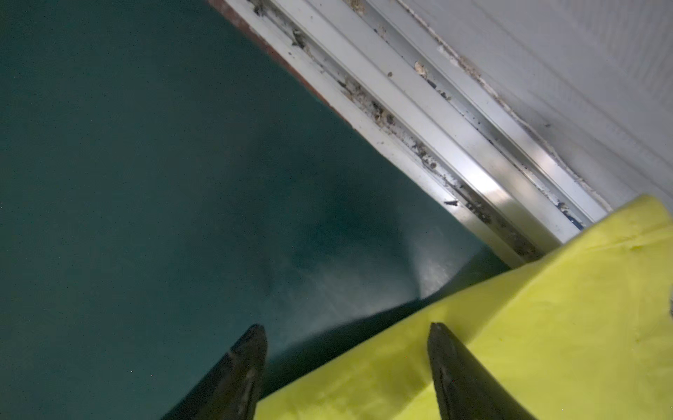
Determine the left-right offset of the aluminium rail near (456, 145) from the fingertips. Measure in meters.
0.050 m right
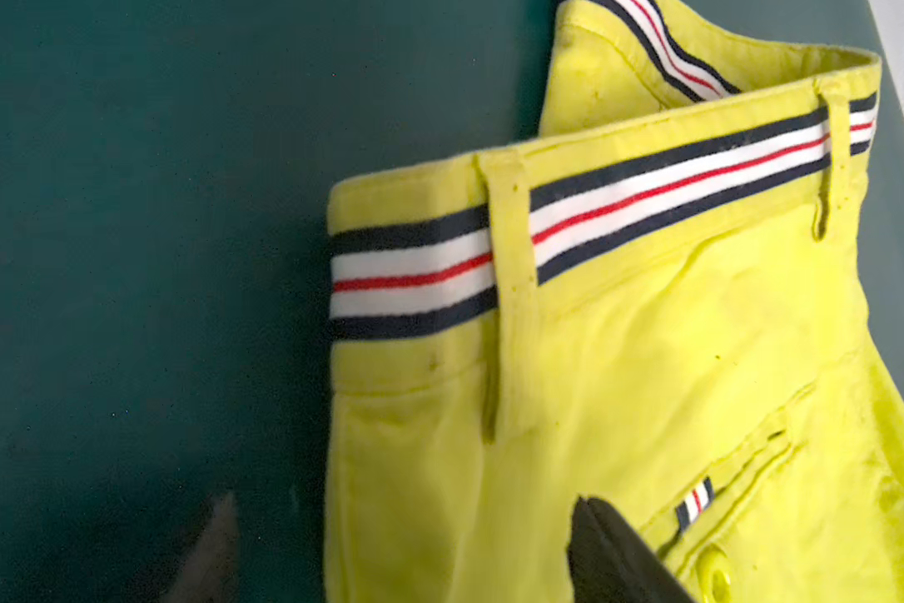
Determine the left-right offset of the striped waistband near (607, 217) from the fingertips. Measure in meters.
0.046 m right
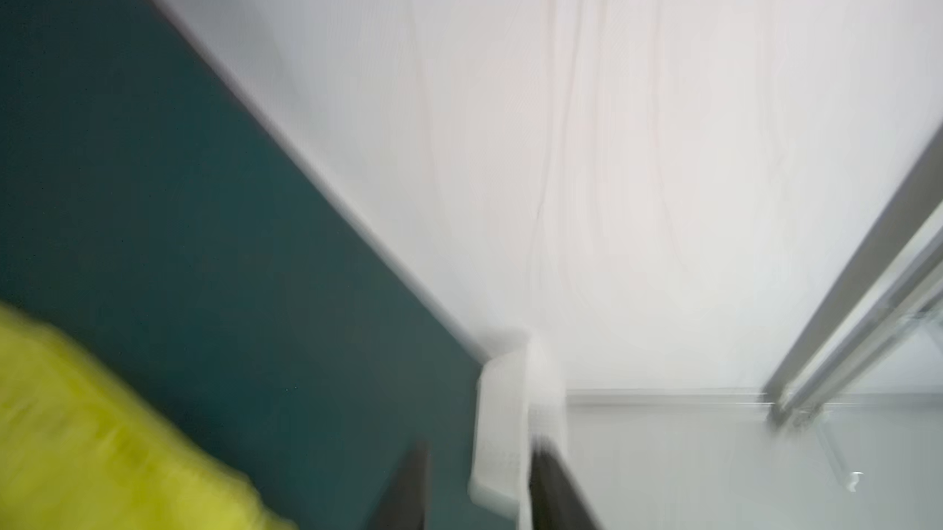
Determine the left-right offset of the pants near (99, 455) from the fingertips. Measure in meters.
0.199 m left
